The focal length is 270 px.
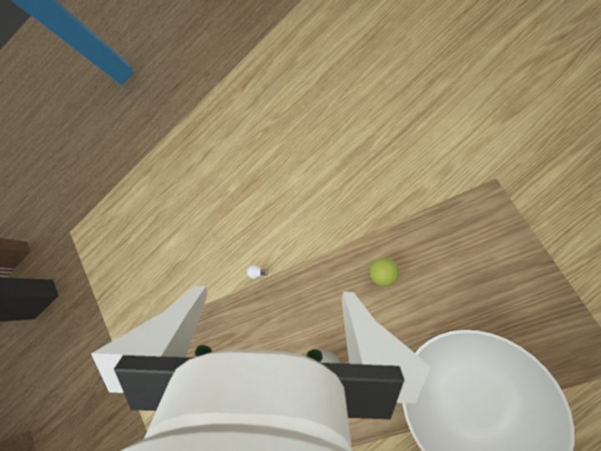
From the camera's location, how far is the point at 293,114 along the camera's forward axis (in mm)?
557

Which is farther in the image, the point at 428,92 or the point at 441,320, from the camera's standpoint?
the point at 428,92

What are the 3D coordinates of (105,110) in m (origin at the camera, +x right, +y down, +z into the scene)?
(-1.535, -0.904, 2.132)

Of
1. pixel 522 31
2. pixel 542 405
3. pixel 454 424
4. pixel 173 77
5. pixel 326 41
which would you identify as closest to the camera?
pixel 542 405

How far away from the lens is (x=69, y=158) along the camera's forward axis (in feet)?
7.001

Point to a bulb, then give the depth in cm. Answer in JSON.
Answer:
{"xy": [256, 271], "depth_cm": 47.8}

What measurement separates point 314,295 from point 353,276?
2.89 inches

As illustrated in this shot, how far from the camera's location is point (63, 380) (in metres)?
1.638

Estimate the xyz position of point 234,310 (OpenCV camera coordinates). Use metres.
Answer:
(-0.119, 0.154, 0.493)

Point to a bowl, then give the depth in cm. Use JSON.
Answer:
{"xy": [487, 398], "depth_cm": 35.0}

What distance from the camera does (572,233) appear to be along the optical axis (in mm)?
368

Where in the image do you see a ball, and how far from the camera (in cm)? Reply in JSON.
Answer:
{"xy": [384, 272], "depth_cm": 38.8}

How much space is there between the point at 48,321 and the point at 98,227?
1746 millimetres

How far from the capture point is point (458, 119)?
0.450 meters

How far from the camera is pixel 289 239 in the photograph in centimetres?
49.5

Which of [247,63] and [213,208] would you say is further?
[247,63]

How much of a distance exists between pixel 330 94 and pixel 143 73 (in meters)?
2.202

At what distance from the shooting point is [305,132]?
53.7cm

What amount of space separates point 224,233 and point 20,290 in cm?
194.7

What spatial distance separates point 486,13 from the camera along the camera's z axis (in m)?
0.478
